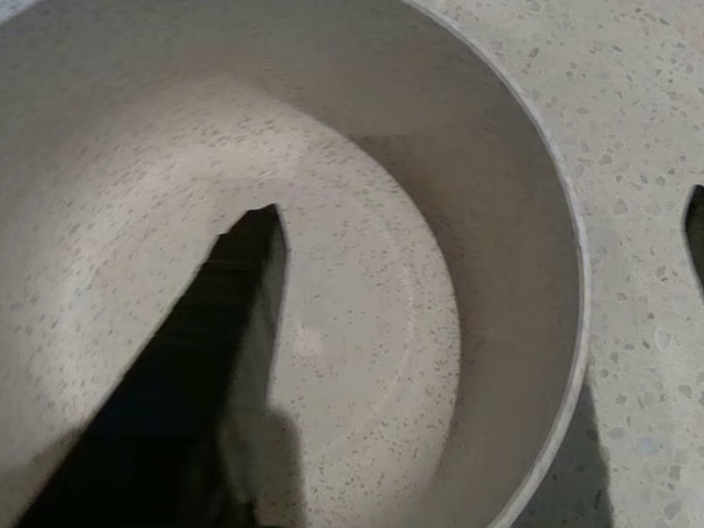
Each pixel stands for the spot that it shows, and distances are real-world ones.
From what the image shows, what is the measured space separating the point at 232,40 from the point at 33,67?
0.04 metres

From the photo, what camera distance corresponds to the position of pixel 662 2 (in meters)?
0.25

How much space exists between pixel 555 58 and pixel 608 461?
0.482ft

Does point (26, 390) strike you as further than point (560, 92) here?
No

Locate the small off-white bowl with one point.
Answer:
(197,257)

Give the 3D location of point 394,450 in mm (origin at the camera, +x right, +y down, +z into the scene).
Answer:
(11, 48, 165)

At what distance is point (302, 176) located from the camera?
0.19m

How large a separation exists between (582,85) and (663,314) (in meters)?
0.09

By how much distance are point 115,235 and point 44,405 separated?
0.152 feet

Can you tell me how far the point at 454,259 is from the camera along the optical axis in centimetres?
17.8

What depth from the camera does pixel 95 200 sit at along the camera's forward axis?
0.575 feet

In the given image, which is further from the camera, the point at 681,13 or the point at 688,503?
the point at 681,13

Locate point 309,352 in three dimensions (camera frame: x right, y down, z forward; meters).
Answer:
(-0.011, 0.024, 0.173)

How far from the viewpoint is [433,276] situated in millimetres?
181

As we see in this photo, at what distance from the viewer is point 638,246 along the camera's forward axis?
20.0 cm

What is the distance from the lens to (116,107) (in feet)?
0.55

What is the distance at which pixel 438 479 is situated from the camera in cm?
15.5
